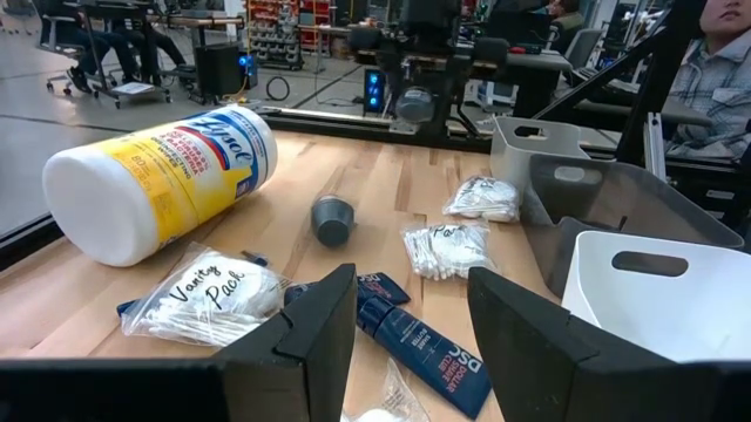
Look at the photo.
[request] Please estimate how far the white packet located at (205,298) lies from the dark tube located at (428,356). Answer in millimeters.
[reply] About 164 millimetres
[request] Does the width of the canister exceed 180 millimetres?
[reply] No
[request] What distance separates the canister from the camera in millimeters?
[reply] About 318 millimetres
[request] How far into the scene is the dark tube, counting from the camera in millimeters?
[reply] About 263 millimetres
